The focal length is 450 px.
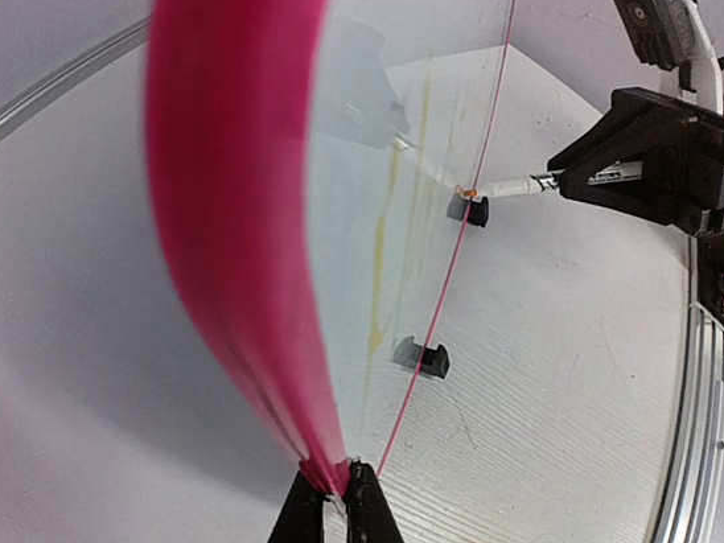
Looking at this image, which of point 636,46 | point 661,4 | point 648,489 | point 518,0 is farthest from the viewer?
point 518,0

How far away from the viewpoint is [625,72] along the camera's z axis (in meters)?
0.57

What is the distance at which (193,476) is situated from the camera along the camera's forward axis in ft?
0.82

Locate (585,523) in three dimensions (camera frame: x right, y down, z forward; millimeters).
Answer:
(192, 216, 312)

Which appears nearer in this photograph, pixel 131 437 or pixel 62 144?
pixel 131 437

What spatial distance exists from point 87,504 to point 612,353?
46.0cm

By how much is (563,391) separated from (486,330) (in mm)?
93

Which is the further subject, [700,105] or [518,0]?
[518,0]

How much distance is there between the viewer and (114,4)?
0.37 metres

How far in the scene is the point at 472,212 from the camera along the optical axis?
404 mm

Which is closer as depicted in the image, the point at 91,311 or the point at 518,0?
the point at 91,311

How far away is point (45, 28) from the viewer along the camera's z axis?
12.33 inches

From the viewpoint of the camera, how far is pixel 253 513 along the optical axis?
251 millimetres

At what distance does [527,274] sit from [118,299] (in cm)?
35.0

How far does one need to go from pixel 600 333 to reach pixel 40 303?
487 mm

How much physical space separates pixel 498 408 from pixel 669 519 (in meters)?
0.24

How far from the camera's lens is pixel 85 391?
24.7cm

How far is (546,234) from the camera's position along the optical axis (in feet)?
1.44

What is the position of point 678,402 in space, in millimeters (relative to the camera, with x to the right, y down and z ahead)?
(354, 149, 405)

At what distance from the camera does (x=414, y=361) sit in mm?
329

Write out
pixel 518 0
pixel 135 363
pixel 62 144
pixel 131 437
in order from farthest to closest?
pixel 518 0 → pixel 62 144 → pixel 135 363 → pixel 131 437

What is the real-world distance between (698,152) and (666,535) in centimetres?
36.4

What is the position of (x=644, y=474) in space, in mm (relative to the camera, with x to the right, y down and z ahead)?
(276, 200, 350)
